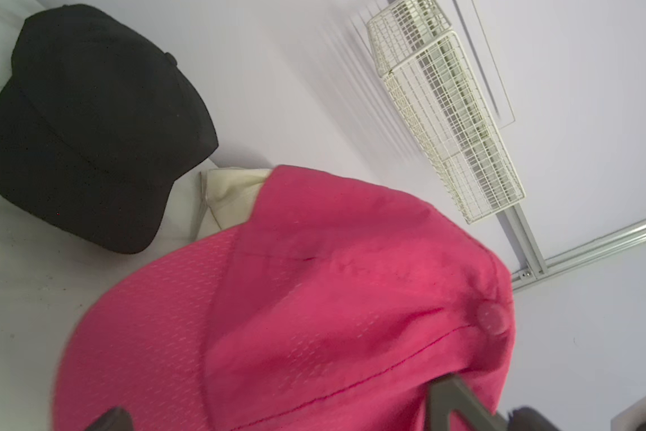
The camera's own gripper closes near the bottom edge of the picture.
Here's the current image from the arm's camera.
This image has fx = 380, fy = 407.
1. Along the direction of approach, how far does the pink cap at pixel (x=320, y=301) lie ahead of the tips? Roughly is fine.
Roughly 0.09m.
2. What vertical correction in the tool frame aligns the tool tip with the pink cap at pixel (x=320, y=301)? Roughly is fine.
Down 0.03m.
